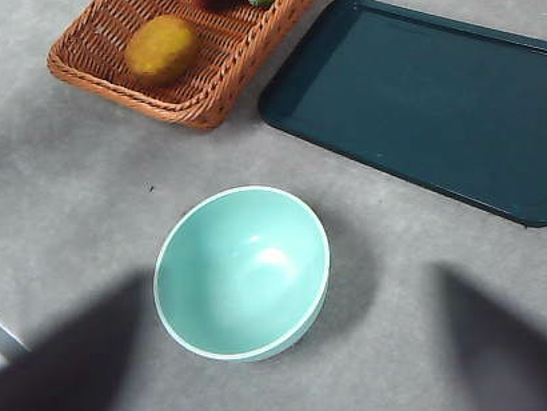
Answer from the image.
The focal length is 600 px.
What forward advance puts the fingertips level with the flat dark rectangular tray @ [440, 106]? Give it in mm. Leave out the unit.
=> 364
please estimate depth for the yellow-brown fruit
Give it in mm. Leave out the unit.
=> 536
To center the gripper on the yellow-brown fruit, go left or right?
=> left
